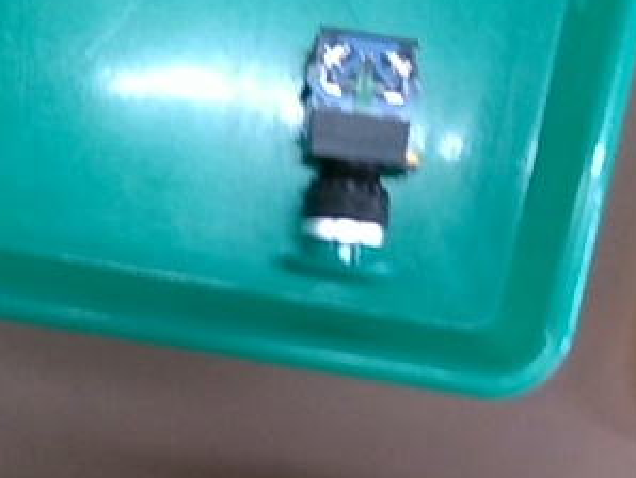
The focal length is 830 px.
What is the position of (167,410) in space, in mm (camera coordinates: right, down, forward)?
(-55, 63, 301)

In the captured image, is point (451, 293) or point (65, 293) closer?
point (65, 293)

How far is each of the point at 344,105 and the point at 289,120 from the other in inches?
1.31

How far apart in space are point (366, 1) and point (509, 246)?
10.1 cm

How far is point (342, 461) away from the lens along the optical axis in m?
0.308

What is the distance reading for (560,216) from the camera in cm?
29.5

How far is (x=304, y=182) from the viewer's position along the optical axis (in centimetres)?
30.1

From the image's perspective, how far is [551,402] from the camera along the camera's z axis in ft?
1.031

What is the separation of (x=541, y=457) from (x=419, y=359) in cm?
7.4

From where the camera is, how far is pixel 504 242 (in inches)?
12.15

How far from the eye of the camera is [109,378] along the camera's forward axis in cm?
29.9

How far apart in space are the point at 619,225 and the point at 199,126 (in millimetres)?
160

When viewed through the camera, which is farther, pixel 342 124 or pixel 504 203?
pixel 504 203

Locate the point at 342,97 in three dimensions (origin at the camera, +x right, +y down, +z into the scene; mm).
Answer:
(8, -45, 273)

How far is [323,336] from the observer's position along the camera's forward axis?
0.287m

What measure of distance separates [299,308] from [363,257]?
0.099 ft

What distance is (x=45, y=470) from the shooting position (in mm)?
298

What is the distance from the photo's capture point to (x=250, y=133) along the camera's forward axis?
300 mm

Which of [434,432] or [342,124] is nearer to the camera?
[342,124]

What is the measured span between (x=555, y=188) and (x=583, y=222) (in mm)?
17

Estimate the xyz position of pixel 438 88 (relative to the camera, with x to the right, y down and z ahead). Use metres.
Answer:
(0.044, -0.053, 0.305)
